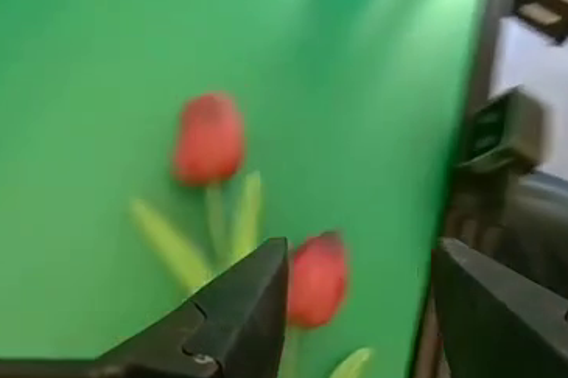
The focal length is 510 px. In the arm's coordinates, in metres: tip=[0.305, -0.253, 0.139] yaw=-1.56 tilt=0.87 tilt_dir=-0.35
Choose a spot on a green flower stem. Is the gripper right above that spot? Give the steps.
Green flower stem: pixel (212, 192)
Going straight down, the gripper lands at: (200, 343)
Gap right in the image ≈ -0.001 m
Gap up in the image ≈ 0.073 m
Image right, in the arm's axes = (cos(yaw), sin(yaw)) = (cos(-1.56), sin(-1.56)) = (0.011, -1.000)
Image up, in the arm's axes = (-sin(yaw), cos(yaw)) = (1.000, 0.011)
Move = gap right × image right + gap up × image up = -0.001 × (0.011, -1.000) + 0.073 × (1.000, 0.011) = (0.073, 0.002) m
Goal = tip + move = (0.305, -0.253) + (0.073, 0.002) = (0.378, -0.251) m
Distance to move = √(0.073² + 0.002²) = 0.073 m
Lined up (within 0.02 m)? 0.073 ≥ 0.02, so no
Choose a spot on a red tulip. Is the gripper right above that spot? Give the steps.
Red tulip: pixel (319, 274)
Going straight down, the gripper lands at: (200, 343)
Gap right in the image ≈ 0.041 m
Gap up in the image ≈ 0.027 m
Image right, in the arm's axes = (cos(yaw), sin(yaw)) = (cos(-1.56), sin(-1.56)) = (0.011, -1.000)
Image up, in the arm's axes = (-sin(yaw), cos(yaw)) = (1.000, 0.011)
Move = gap right × image right + gap up × image up = 0.041 × (0.011, -1.000) + 0.027 × (1.000, 0.011) = (0.027, -0.041) m
Goal = tip + move = (0.305, -0.253) + (0.027, -0.041) = (0.332, -0.294) m
Distance to move = √(0.027² + (-0.041)²) = 0.049 m
Lined up (within 0.02 m)? 0.049 ≥ 0.02, so no
